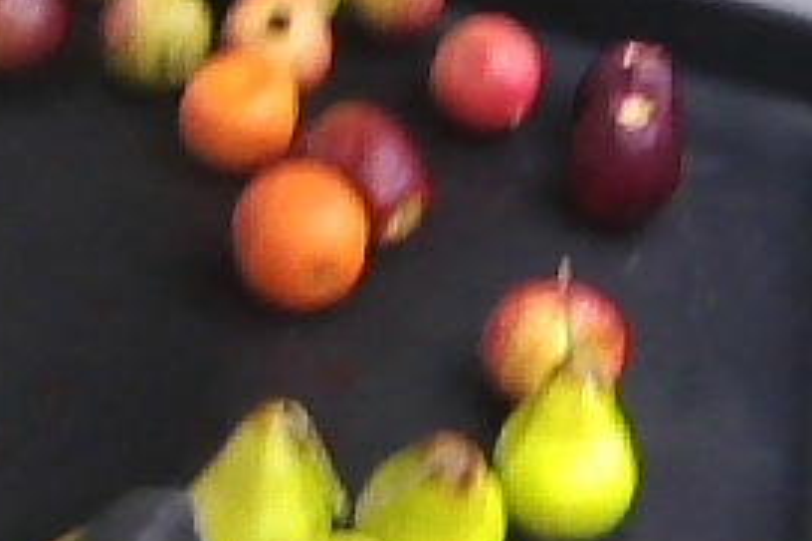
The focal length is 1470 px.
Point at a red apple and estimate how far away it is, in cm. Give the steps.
Position in the image: (488, 64)
Endpoints: (486, 13), (486, 133)
Size in the image = 133 - 13 = 120 px
Real size ≈ 8.7 cm
Distance = focal length · real size / size in the image = 1470 · 8.7 / 120 = 106.6 cm
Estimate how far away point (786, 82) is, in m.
1.22
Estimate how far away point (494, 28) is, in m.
1.05
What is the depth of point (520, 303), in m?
0.81
